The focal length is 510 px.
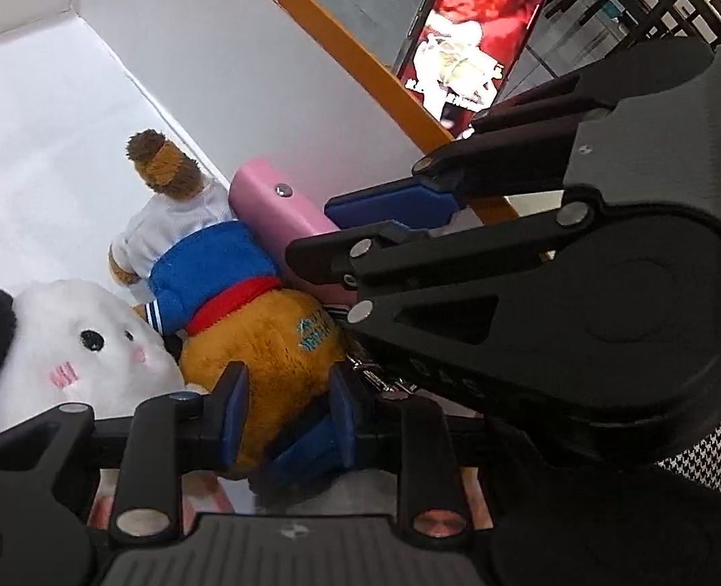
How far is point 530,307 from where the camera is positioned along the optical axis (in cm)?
8.9

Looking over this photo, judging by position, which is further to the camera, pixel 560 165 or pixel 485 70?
pixel 485 70

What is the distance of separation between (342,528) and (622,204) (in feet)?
0.259

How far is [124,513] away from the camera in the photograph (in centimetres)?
6.2

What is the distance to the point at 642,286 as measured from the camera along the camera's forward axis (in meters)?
0.077

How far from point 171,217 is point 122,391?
0.083 meters

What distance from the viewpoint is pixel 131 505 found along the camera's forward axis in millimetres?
64

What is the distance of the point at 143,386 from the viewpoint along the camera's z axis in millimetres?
137

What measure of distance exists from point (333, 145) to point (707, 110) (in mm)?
147

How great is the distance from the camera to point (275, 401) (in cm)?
16.6

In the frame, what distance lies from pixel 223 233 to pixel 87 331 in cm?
7.2

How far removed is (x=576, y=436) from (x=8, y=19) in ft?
1.071

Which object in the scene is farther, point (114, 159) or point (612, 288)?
point (114, 159)

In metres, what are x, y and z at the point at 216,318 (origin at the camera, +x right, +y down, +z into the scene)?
(-0.052, 0.010, 0.180)

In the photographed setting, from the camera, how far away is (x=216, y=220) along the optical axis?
192 mm

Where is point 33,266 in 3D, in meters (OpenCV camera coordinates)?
(-0.143, -0.010, 0.190)

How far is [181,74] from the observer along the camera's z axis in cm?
23.4

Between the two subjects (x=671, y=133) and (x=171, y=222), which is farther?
(x=171, y=222)

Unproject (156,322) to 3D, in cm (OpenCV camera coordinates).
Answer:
(-7.7, 1.2, 18.3)

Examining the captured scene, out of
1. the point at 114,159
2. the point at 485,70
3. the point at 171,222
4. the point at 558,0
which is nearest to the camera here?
the point at 171,222

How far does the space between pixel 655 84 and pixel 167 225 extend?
7.03 inches

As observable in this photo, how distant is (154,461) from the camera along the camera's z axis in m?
0.078

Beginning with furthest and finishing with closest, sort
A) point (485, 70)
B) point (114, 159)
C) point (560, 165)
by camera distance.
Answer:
point (485, 70)
point (114, 159)
point (560, 165)
